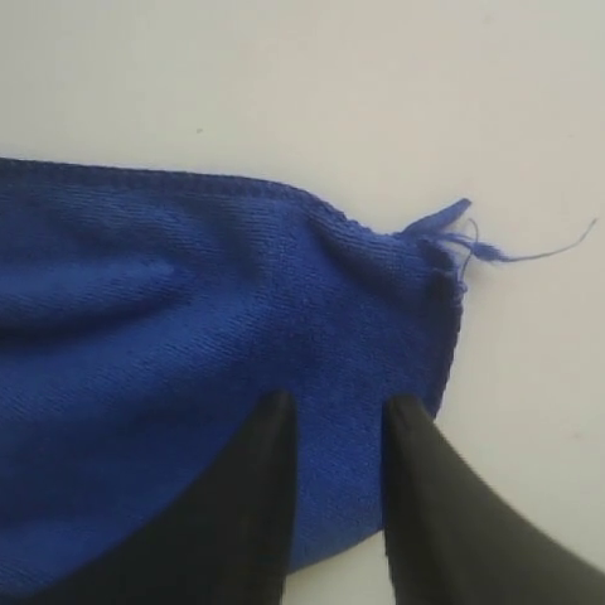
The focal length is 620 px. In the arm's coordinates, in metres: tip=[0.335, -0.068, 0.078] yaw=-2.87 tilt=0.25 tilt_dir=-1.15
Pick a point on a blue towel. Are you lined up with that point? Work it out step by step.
Blue towel: pixel (120, 309)
Where the gripper would land: (339, 357)
Error right in the picture ≈ -0.066 m
Error up in the picture ≈ 0.014 m
Picture right, in the arm's axes = (cos(yaw), sin(yaw)) = (cos(-2.87), sin(-2.87)) = (-0.963, -0.268)
Picture up, in the arm's axes = (-sin(yaw), cos(yaw)) = (0.268, -0.963)
Move = error right × picture right + error up × picture up = -0.066 × (-0.963, -0.268) + 0.014 × (0.268, -0.963) = (0.067, 0.004) m
Target = tip + move = (0.335, -0.068) + (0.067, 0.004) = (0.402, -0.064) m
Length of the move = √(0.067² + 0.004²) = 0.067 m
Lined up (within 0.02 m)? 0.067 ≥ 0.02, so no
